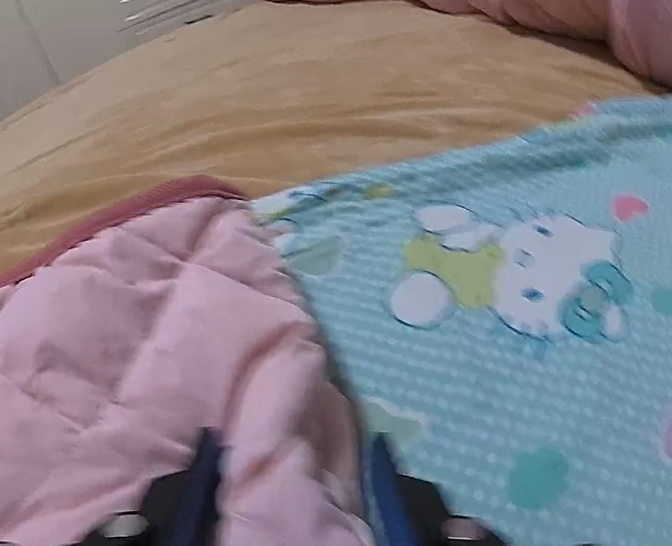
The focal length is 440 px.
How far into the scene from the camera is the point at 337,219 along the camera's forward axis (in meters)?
0.23

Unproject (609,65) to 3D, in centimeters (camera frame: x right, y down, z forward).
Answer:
(31.8, -25.1, 39.5)

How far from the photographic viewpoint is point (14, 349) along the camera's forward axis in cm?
11.7

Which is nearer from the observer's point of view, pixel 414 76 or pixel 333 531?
pixel 333 531

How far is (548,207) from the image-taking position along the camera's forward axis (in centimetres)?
21.6

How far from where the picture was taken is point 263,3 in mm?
1146

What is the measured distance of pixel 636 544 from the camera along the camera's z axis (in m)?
0.09

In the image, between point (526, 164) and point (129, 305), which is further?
point (526, 164)

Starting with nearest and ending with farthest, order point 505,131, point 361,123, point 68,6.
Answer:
1. point 505,131
2. point 361,123
3. point 68,6

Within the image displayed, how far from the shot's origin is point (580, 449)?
0.404 feet

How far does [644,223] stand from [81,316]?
26.7 cm

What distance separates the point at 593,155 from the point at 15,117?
134.0 centimetres

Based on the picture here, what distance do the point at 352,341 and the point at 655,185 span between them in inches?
8.58

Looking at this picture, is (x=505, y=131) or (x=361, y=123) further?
(x=361, y=123)

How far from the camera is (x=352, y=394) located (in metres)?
0.16

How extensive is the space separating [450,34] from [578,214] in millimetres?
424

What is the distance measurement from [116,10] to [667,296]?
2.34m

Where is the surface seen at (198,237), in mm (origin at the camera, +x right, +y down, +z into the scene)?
(-53, -15, 164)

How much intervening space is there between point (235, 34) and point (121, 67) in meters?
0.32

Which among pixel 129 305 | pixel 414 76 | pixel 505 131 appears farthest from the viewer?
pixel 414 76

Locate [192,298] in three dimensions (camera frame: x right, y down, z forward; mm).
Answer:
(-46, 8, 137)

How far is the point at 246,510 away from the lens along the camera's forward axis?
3.36 inches

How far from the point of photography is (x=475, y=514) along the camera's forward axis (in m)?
0.12
